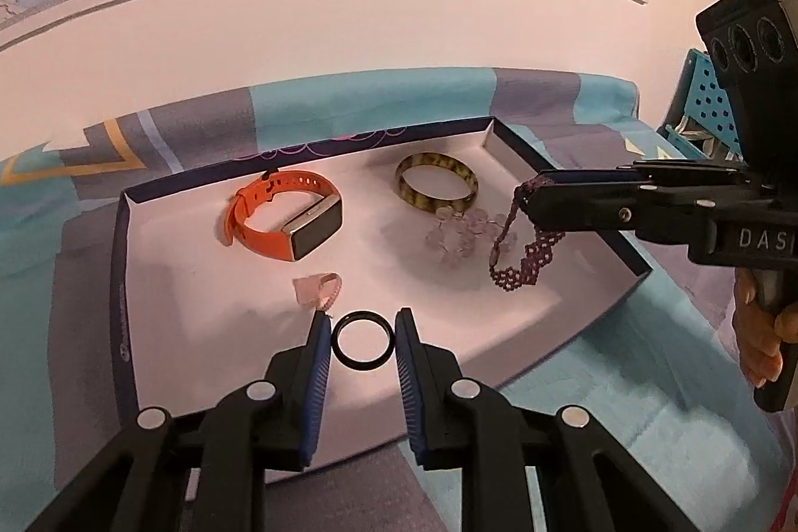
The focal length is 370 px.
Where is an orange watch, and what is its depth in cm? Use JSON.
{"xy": [313, 227], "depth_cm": 20.1}
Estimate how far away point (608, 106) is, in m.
0.453
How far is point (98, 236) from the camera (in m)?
0.204
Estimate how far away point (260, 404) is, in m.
0.072
